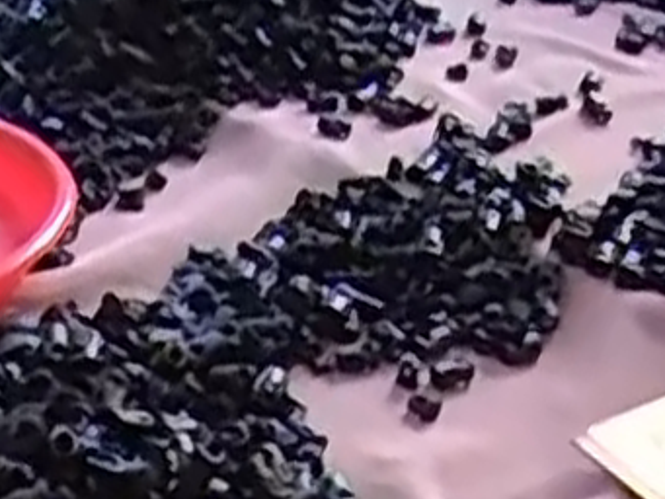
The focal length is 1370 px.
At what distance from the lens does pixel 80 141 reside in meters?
0.803

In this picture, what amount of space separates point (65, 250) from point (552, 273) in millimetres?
246

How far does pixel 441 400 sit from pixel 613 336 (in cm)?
9.3

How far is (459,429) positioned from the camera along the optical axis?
1.901ft

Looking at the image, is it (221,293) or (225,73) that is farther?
(225,73)

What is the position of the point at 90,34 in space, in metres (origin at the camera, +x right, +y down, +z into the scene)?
(-0.156, -0.139, 0.891)

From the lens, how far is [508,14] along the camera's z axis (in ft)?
3.241

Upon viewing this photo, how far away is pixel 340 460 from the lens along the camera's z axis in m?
0.551

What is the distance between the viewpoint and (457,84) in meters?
0.868

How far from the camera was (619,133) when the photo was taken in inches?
32.03

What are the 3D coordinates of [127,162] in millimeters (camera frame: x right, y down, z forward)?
(-118, -50, 792)

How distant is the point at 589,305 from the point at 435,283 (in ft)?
0.241

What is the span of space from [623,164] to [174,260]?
0.257 meters

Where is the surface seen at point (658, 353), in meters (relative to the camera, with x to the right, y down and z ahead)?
(0.148, 0.048, 0.625)

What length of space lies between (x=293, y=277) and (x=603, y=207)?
0.170 meters

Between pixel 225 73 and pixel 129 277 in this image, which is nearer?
pixel 129 277

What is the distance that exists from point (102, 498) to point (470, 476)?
16.2cm

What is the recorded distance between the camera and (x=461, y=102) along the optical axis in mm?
841

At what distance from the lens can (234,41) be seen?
33.97 inches

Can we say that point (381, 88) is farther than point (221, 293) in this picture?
Yes

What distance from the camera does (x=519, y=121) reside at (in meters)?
0.812
